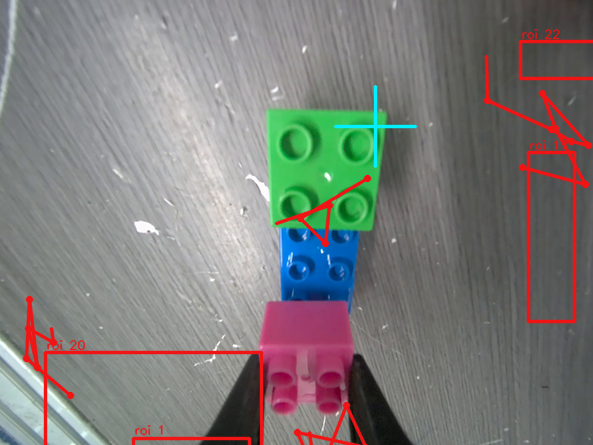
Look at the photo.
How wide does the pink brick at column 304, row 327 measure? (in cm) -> around 3.1 cm
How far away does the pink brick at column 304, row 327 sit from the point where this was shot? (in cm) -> around 8.7 cm
